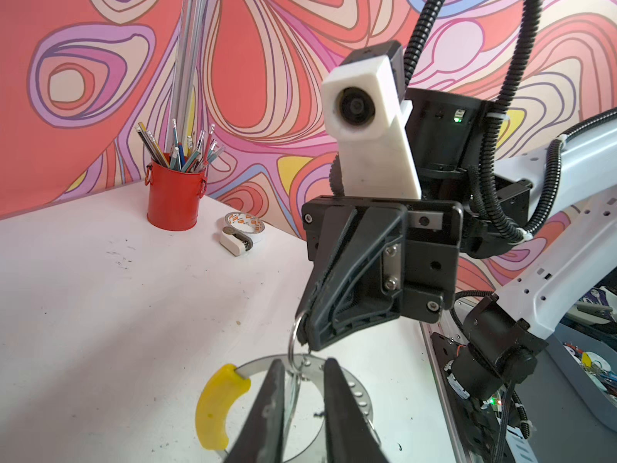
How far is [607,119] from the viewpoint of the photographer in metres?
0.270

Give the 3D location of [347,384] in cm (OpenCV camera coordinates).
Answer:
(1.2, 4.3, 8.0)

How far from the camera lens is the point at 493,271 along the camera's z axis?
673mm

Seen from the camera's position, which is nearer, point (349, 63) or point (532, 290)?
point (349, 63)

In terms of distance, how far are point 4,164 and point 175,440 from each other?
0.467m

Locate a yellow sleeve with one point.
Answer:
[218,404]

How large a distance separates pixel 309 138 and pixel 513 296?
50.3 centimetres

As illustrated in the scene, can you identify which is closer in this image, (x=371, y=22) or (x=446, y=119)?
(x=446, y=119)

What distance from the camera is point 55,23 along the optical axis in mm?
388

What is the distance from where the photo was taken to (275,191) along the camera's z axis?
0.720 m

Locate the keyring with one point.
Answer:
(356, 394)

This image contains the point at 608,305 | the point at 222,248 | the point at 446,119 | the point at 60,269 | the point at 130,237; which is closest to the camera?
the point at 446,119

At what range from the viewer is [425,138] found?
0.201m

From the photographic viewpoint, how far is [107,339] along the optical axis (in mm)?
295

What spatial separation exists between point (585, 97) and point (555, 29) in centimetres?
14.0

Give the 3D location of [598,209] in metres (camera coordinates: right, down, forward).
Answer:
(0.354, -0.026, 0.320)

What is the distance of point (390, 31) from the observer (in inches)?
21.25

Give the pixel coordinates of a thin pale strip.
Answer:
[295, 396]

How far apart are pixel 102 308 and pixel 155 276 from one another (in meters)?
0.082

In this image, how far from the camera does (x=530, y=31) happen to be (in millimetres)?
139
